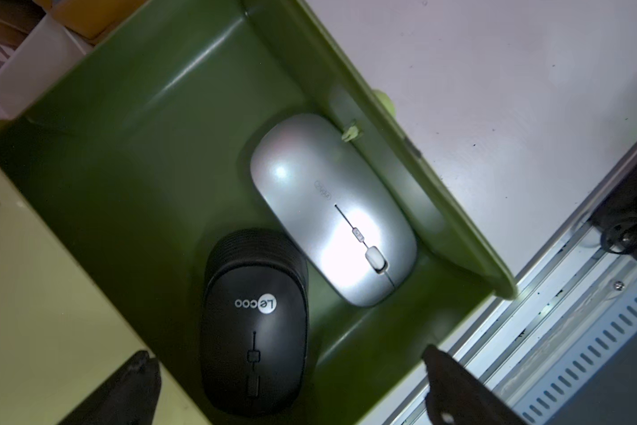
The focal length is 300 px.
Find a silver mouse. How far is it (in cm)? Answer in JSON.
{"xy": [335, 208], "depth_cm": 16.0}
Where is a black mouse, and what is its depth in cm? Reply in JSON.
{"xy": [255, 297], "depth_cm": 15.3}
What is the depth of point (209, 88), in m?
0.178
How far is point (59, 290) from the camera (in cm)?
10.7
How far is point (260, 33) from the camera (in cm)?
17.0
